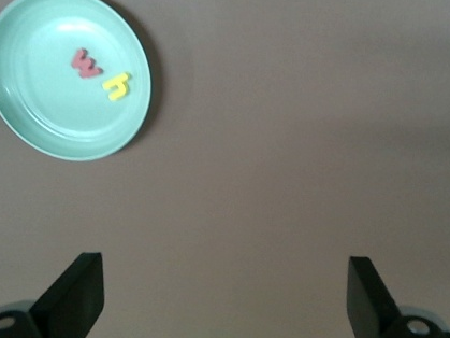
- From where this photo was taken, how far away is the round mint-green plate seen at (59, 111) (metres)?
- 0.512 m
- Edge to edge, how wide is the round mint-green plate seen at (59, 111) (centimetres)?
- 20.0 cm
